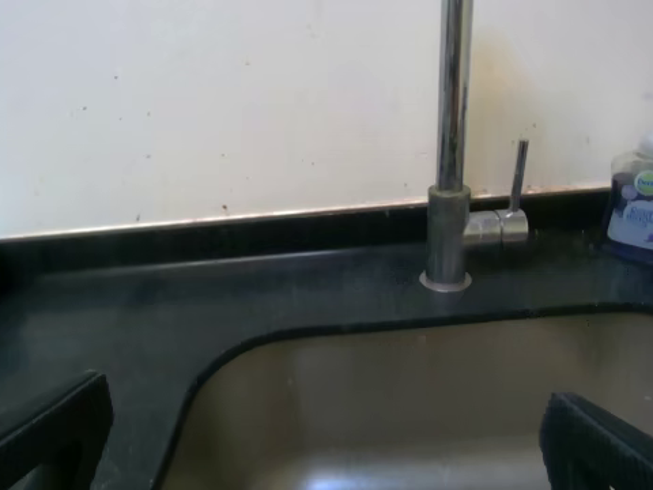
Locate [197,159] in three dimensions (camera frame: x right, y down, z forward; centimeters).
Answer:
(-13.5, -9.0, 46.9)

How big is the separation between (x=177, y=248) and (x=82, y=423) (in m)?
0.426

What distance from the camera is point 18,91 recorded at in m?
0.437

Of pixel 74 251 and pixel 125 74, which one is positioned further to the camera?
pixel 74 251

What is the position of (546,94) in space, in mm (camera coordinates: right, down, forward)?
(225, -154, 456)

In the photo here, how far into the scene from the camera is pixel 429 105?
454mm

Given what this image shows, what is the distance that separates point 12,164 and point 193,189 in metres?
0.189

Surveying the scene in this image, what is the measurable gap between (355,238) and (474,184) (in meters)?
0.144

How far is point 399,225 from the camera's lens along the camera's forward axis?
48.7 cm

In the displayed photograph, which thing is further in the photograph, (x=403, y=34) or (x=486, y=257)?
(x=486, y=257)

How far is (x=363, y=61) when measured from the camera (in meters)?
0.435

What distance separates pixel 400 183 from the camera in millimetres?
486

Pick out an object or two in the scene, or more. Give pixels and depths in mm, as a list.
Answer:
- faucet [450,136]: 362 mm

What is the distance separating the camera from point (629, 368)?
14.91 inches

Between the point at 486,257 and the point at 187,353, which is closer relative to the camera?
the point at 187,353

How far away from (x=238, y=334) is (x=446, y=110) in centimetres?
25.3

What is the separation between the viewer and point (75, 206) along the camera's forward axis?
0.487m

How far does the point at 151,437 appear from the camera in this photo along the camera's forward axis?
11.50 inches
